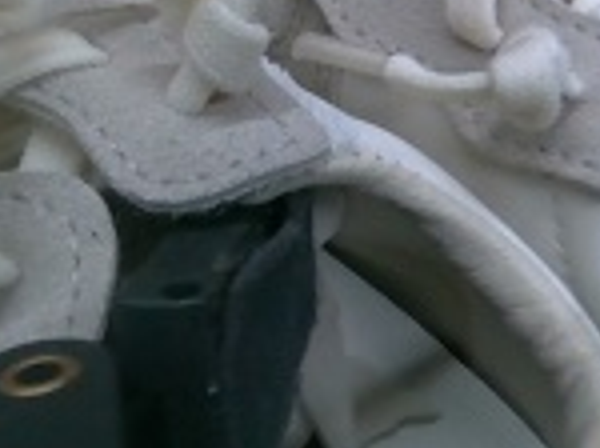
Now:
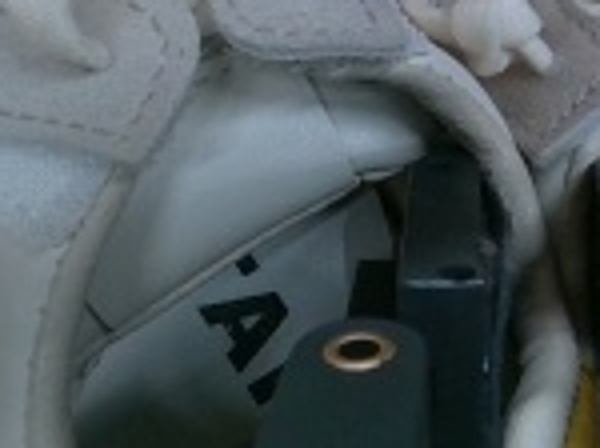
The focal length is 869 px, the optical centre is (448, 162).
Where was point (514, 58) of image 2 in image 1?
moved
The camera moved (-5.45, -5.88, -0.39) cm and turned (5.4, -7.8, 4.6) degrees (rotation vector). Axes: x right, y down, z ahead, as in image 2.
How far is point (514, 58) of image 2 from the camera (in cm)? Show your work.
In image 1: it moved, so can't triangulate
Depth by eye ≈ 10.9 cm
